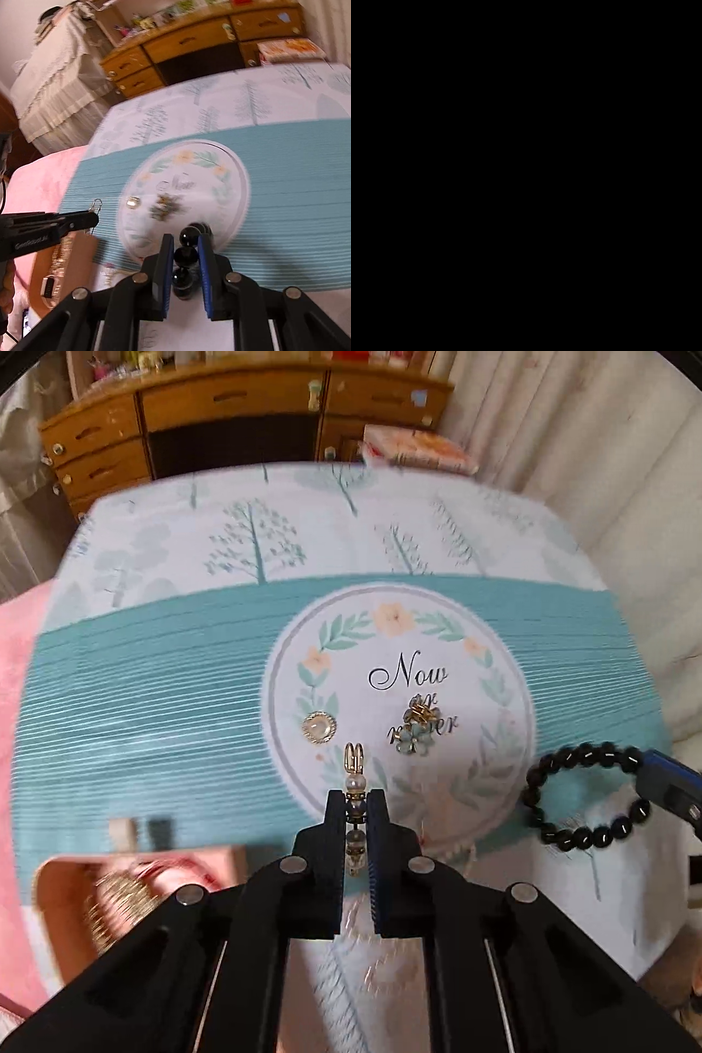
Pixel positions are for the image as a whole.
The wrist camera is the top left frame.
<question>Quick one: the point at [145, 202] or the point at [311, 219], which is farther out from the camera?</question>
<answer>the point at [145, 202]</answer>
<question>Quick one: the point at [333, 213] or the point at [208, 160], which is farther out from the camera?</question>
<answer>the point at [208, 160]</answer>
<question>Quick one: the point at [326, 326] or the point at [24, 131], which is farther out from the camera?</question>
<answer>the point at [24, 131]</answer>
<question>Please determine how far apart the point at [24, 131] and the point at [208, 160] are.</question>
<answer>97 inches</answer>
